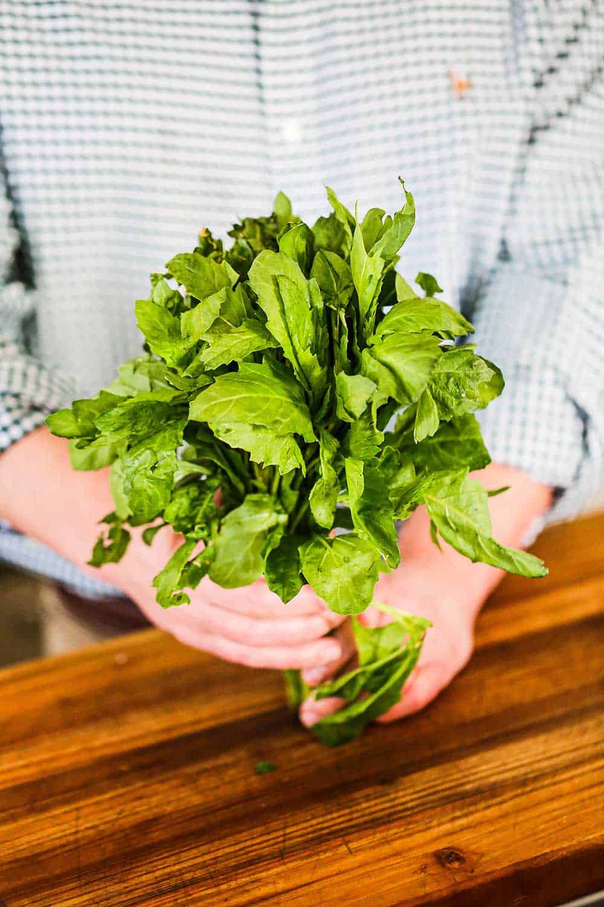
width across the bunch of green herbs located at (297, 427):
24.0 centimeters
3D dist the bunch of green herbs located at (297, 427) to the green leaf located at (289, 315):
5.9 centimeters
